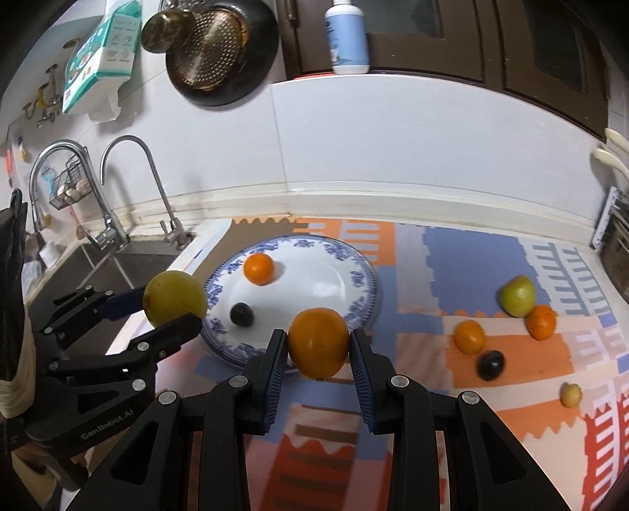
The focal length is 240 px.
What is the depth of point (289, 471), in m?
0.139
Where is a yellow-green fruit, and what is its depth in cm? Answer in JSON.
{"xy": [173, 293], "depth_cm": 14.0}
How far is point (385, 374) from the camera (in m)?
0.078
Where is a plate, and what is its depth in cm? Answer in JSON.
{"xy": [317, 270], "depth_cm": 30.8}
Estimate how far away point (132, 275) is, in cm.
38.7
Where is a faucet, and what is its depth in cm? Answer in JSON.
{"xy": [177, 235], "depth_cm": 42.0}
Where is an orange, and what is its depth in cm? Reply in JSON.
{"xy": [317, 332], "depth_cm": 10.9}
